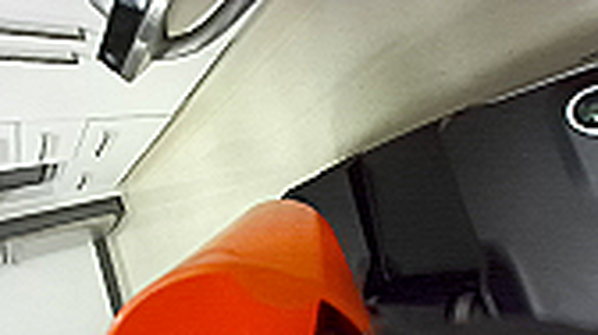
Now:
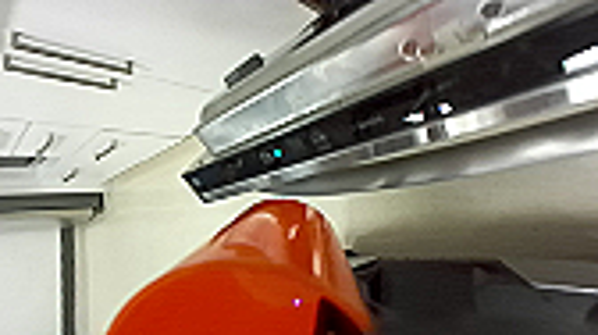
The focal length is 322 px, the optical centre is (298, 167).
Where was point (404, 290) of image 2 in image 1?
[384, 169]
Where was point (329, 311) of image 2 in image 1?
on the gripper
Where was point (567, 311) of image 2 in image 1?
[530, 114]
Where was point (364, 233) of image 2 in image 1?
[352, 146]
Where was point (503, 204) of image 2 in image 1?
[476, 68]
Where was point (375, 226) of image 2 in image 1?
[360, 135]
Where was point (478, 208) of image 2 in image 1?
[453, 80]
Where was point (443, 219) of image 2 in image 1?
[421, 104]
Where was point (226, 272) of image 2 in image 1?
moved
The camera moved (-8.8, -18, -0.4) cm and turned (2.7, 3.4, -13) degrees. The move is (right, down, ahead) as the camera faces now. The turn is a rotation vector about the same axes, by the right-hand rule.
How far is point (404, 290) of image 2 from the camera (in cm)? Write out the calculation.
In image 1: (384, 169)
Lens distortion: small
With the camera's turn undone = (384, 169) rotated by (-2.7, -3.4, 13) degrees = (360, 201)
Disparity in y = 201 - 290 = -89 px
Pixels from centre = 201 - 167 = 34 px
Depth = (focal length * move down - pixels from centre * move ahead) / disparity = (322 * (-18) - 34 * (-0.4)) / (-89) = (-5796 - (-13.6)) / (-89) = -5782.4 / (-89) = 65.0 cm
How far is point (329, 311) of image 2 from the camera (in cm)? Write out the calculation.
In image 1: it moves with the camera, so can't triangulate
Depth by eye: about 11.0 cm
